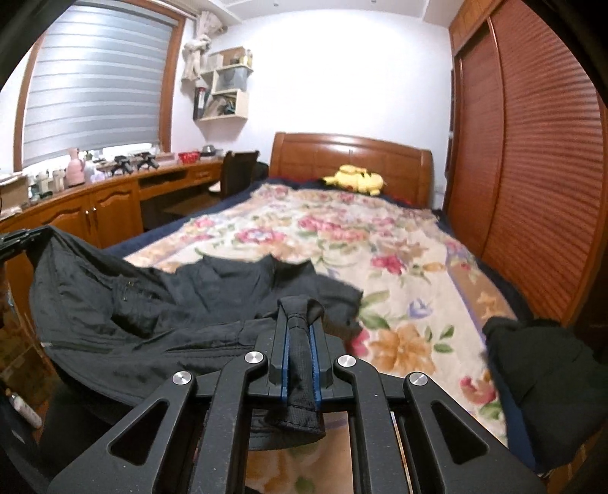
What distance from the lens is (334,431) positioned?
0.265m

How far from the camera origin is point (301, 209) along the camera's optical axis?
139.5 centimetres

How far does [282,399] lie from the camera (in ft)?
0.210

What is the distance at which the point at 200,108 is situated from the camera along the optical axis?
1911 millimetres

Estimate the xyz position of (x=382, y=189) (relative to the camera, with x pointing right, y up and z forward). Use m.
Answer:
(0.712, 0.530, 1.820)

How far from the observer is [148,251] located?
0.758m

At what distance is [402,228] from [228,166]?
1.163 metres

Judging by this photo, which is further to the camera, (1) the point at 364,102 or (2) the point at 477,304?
(1) the point at 364,102

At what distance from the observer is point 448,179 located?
1395mm

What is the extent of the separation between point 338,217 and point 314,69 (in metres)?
1.574

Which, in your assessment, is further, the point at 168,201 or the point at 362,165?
the point at 362,165

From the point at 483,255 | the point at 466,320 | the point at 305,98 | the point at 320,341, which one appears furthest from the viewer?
the point at 305,98

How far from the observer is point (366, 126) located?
179.4 cm

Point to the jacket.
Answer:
(125,315)

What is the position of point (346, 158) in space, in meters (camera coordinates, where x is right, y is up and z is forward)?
(0.422, 0.813, 1.872)

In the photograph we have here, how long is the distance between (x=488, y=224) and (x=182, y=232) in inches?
56.59

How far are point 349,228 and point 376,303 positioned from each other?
0.646 meters

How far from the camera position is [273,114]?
6.516 ft
